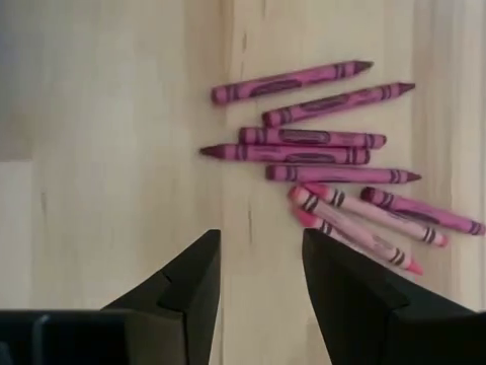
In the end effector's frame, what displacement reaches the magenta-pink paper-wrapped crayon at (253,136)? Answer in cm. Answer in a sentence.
Move the gripper 0.1 cm to the left, 2.0 cm up and 7.0 cm forward.
